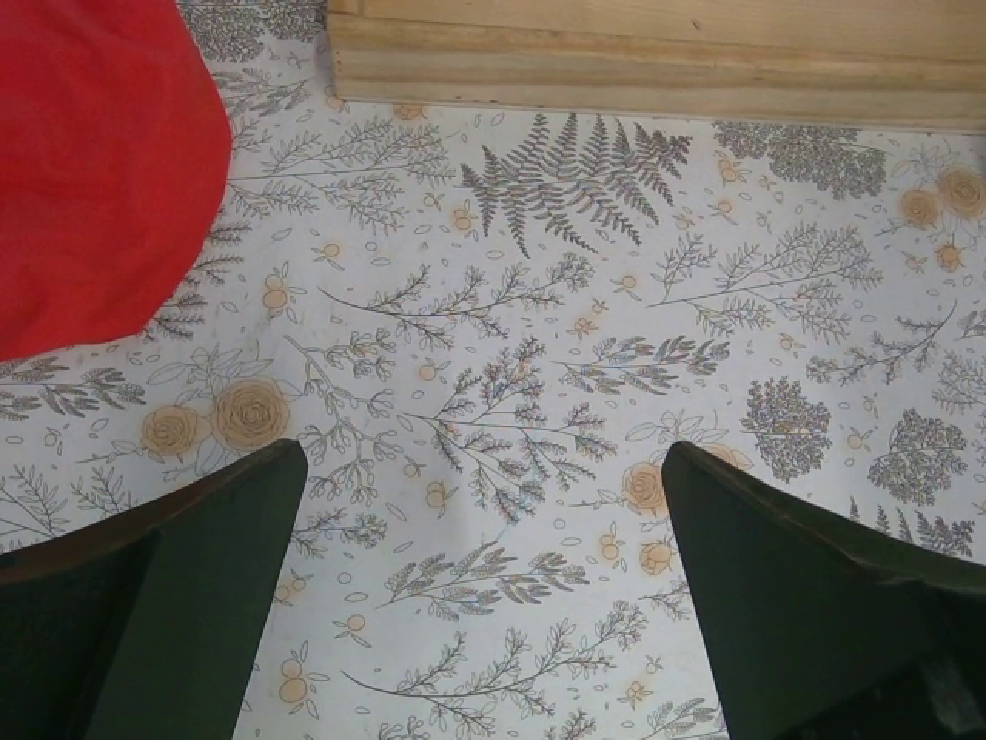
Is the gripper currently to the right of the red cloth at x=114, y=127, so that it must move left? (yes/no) yes
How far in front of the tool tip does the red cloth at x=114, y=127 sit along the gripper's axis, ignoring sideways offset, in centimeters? approximately 21.5 cm
